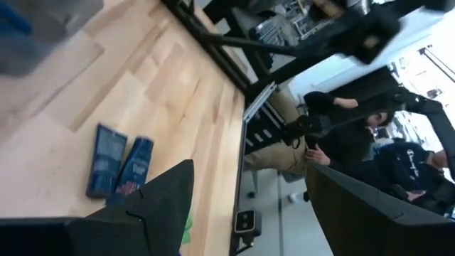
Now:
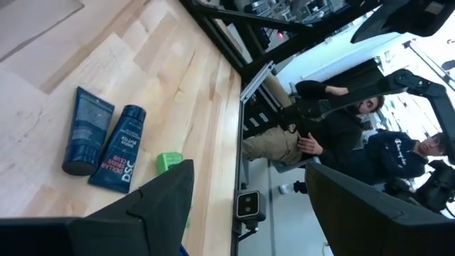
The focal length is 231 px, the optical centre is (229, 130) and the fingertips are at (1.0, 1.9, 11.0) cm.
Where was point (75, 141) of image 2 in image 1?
[96, 172]
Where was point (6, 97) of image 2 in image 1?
[45, 138]
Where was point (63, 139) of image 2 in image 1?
[87, 169]
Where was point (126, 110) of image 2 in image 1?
[137, 142]
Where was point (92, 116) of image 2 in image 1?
[109, 149]
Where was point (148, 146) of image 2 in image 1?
[155, 170]
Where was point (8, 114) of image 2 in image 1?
[45, 152]
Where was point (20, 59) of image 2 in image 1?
[55, 105]
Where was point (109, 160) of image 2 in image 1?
[123, 185]
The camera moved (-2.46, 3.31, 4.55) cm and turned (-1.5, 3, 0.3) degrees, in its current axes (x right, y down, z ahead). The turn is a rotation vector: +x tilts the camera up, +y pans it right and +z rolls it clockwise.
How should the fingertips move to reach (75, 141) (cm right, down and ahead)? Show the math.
Same point in image 1: (96, 172)
Lens distortion: small
Without the rotation = (96, 172) rotated by (1.5, -3, -0.3) degrees = (80, 168)
Shift in y = 168 − 141 = 27 px
Pixels from centre = 168 − 130 = 38 px
Depth = (focal length × move down − pixels from centre × move ahead) / shift = (231 × 3.31 − 38 × 4.55) / 27 = (764.61 − 172.9) / 27 = 591.71 / 27 = 21.9 cm
Right of the camera ≈ -14.8 cm
Down from the camera ≈ 1.1 cm
From the fingertips = (right, down, depth) − fingertips = (-14.8, 1.1, 21.9) − (1.0, 1.9, 11.0) = (-15.8, -0.8, 10.9) cm
If I closed now, would that point be between the fingertips? no
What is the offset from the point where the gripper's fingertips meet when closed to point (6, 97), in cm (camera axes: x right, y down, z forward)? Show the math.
Same point in image 1: (45, 138)
Lens distortion: small
Without the rotation = (45, 138) rotated by (1.5, -3, -0.3) degrees = (25, 133)
Shift in y = 133 − 97 = 36 px
Pixels from centre = 133 − 130 = 3 px
Depth = (focal length × move down − pixels from centre × move ahead) / shift = (231 × 3.31 − 3 × 4.55) / 36 = (764.61 − 13.65) / 36 = 750.96 / 36 = 20.9 cm
Right of the camera ≈ -20.4 cm
Down from the camera ≈ -3.0 cm
From the fingertips = (right, down, depth) − fingertips = (-20.4, -3.0, 20.9) − (1.0, 1.9, 11.0) = (-21.4, -4.9, 9.9) cm
If I closed now, would that point be between the fingertips? no
